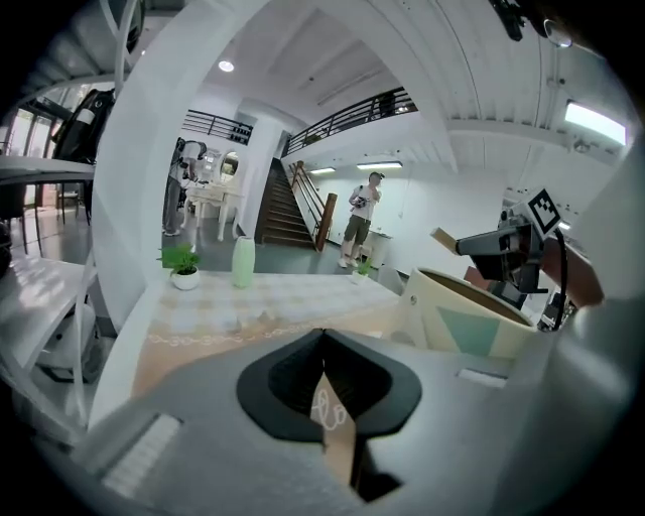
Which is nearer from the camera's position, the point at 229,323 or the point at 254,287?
the point at 229,323

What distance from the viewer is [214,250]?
180.5 centimetres

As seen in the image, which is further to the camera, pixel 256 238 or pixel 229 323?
pixel 256 238

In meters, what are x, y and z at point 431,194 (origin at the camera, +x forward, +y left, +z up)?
(2.588, -2.259, 1.287)

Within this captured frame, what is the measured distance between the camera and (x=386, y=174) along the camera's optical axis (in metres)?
3.328

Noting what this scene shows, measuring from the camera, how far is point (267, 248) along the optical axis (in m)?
2.511

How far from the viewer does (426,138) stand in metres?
1.755

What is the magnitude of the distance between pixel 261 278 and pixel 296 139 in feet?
20.658

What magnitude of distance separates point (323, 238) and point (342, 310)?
9.616 ft

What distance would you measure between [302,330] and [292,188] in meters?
4.844

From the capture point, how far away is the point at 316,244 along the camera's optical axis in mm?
3296

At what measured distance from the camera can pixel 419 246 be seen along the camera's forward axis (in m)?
2.788

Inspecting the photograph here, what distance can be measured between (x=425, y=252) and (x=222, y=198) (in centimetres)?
372.6

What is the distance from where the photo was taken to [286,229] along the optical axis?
10.331 feet

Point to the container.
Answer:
[474,326]

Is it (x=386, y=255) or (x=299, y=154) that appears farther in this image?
(x=299, y=154)

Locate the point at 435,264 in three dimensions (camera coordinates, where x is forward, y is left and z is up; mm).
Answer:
(2541, -2213, -152)

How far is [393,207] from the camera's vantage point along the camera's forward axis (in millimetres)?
3217
